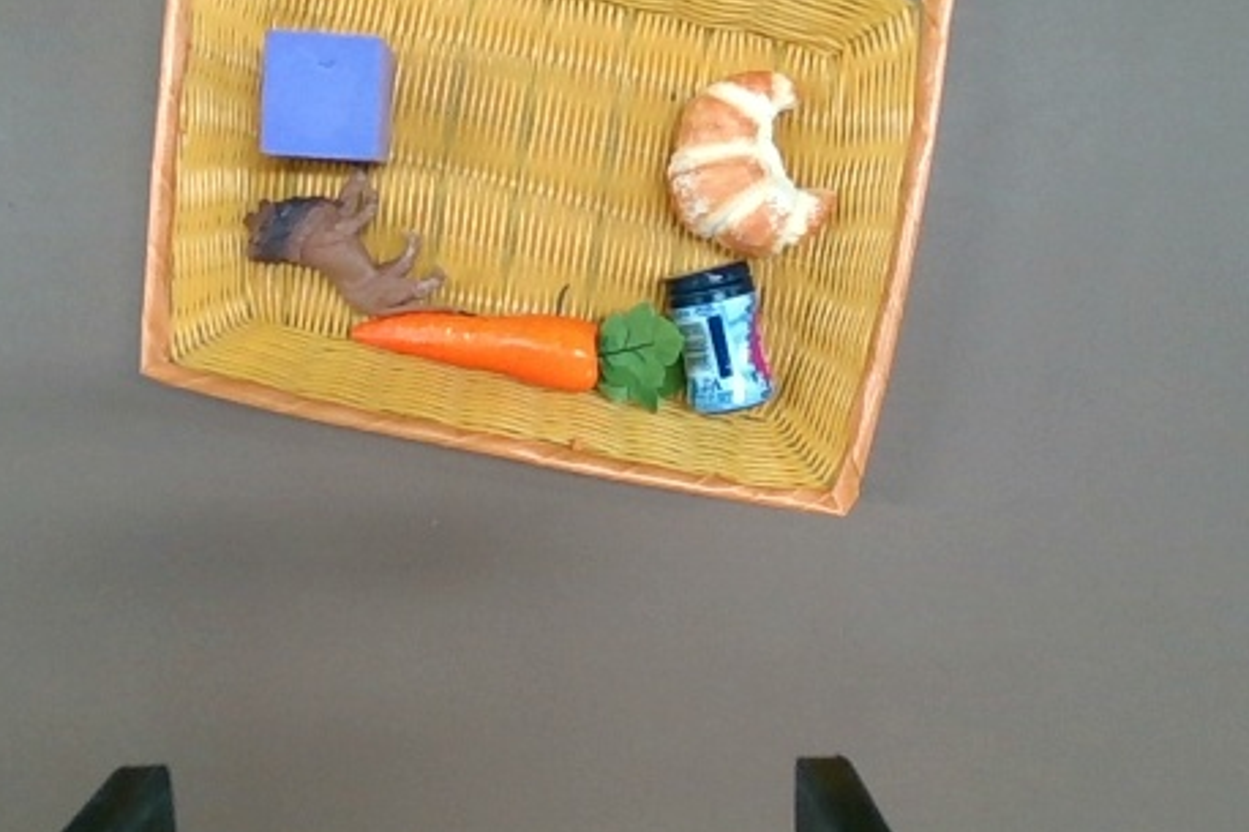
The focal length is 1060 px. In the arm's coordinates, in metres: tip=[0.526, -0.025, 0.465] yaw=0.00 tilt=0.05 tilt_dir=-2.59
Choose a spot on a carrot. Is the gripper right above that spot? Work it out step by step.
Carrot: pixel (478, 345)
Spot straight below the gripper: (568, 387)
Gap right in the image ≈ -0.050 m
Gap up in the image ≈ 0.024 m
Image right, in the arm's axes = (cos(yaw), sin(yaw)) = (cos(0.00), sin(0.00)) = (1.000, 0.000)
Image up, in the arm's axes = (-sin(yaw), cos(yaw)) = (0.000, 1.000)
Move = gap right × image right + gap up × image up = -0.050 × (1.000, 0.000) + 0.024 × (0.000, 1.000) = (-0.050, 0.024) m
Goal = tip + move = (0.526, -0.025) + (-0.050, 0.024) = (0.476, -0.001) m
Distance to move = √((-0.050)² + 0.024²) = 0.055 m
Lined up (within 0.02 m)? 0.055 ≥ 0.02, so no
